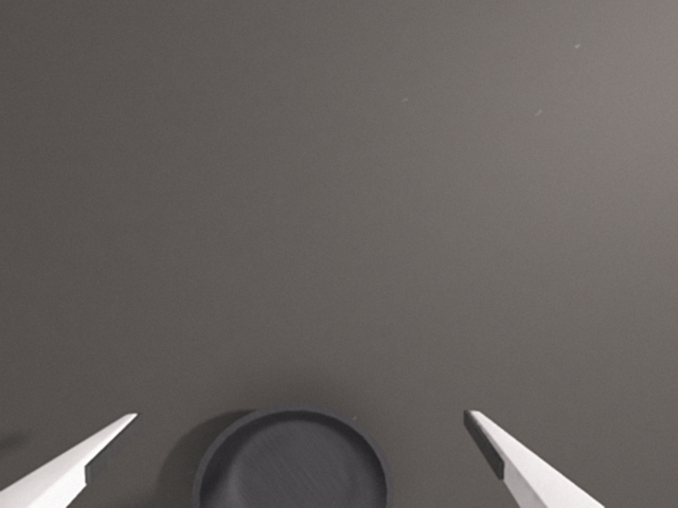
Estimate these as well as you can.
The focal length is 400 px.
Say whether the surface at (605, 409) is located less than 400 millimeters from the camera that shot this.
Options: Yes | No
Answer: Yes
What's the range from the camera to the surface at (598, 285)?
Options: 99 millimeters | 177 millimeters
Answer: 177 millimeters
Along the viewing direction, how far away is the surface at (36, 402)?
Options: 168 millimeters | 239 millimeters
Answer: 168 millimeters
How far back from the lens is the surface at (677, 304)?
Options: 181 millimeters | 819 millimeters | 85 millimeters | 385 millimeters
Answer: 181 millimeters
How far are the surface at (36, 402) and the surface at (634, 344) from each other?
Options: 138 millimeters | 265 millimeters | 509 millimeters | 977 millimeters
Answer: 265 millimeters
Where along the depth axis is the surface at (516, 381), counting from the camera?
Options: 180 millimeters | 304 millimeters | 107 millimeters
Answer: 180 millimeters
Depth to the surface at (634, 344), please.
Options: 182 millimeters | 111 millimeters
Answer: 182 millimeters
distance camera the surface at (626, 445)
Options: 187 millimeters | 31 millimeters | 103 millimeters | 57 millimeters
Answer: 187 millimeters
